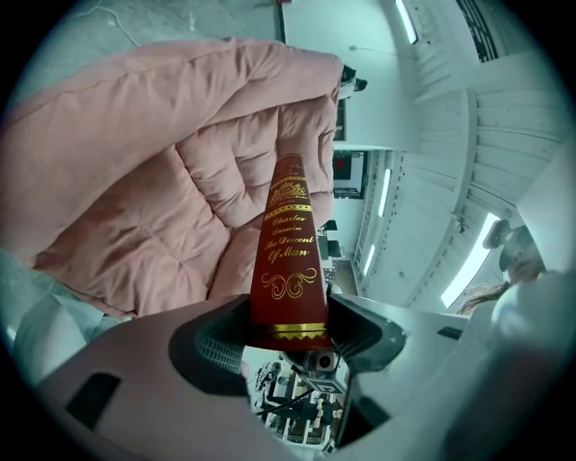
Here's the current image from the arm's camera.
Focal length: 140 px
Prompt: Point (415, 243) from point (380, 266), distance in metres? Roughly is fine. Answer in JSON.
Response: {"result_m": 1.7}

Prompt: 0.2m — is point (311, 277) closer than that to the camera? Answer in JSON.
Response: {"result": true}

Prompt: Point (415, 243) or point (360, 235): which one is nearer the camera? Answer in JSON.
Response: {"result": "point (415, 243)"}

